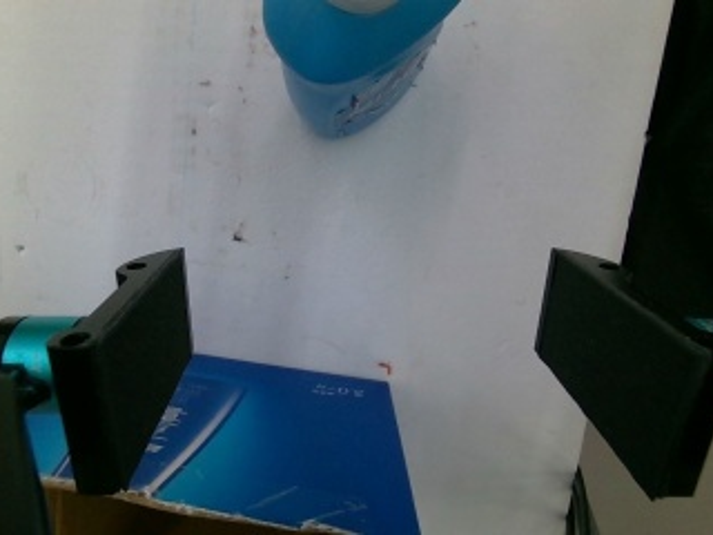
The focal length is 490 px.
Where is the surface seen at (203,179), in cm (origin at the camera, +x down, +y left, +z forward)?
(-5.9, 10.3, 32.0)

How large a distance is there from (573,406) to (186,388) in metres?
0.263

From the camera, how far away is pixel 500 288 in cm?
33.6

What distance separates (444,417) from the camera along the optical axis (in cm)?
34.8

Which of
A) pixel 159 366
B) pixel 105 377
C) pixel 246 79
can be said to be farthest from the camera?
pixel 246 79

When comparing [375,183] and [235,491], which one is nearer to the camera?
[235,491]

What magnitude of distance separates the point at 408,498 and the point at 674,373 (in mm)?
161

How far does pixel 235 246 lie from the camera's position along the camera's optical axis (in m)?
0.327

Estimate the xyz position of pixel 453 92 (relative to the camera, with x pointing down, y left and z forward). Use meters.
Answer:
(-0.113, -0.062, 0.317)

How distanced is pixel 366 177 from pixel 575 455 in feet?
0.811

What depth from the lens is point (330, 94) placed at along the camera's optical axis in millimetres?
182

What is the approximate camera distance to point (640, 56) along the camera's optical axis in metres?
0.317

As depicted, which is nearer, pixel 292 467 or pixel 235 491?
pixel 235 491

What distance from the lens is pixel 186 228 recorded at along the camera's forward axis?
324mm

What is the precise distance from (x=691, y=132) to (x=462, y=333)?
20.9 cm

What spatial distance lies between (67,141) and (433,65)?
24.9 centimetres

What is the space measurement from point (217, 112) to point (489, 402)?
273 mm

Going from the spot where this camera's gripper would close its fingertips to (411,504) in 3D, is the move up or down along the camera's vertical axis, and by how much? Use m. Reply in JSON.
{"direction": "down", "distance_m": 0.092}

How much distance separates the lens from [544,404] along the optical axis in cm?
34.8

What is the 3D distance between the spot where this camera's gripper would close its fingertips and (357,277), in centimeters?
21.8

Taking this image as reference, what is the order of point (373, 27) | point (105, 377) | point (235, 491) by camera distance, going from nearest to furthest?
1. point (105, 377)
2. point (373, 27)
3. point (235, 491)

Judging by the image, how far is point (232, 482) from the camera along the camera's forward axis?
0.643 feet

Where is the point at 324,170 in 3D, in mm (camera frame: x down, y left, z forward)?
(-65, 22, 321)

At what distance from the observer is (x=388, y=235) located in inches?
12.94

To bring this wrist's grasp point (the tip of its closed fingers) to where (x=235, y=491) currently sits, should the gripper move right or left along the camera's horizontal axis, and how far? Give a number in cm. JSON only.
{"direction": "left", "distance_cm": 5.1}

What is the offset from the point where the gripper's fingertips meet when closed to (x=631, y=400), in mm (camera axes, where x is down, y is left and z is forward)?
(14, -43, -32)

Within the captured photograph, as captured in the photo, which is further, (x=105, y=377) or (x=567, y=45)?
(x=567, y=45)
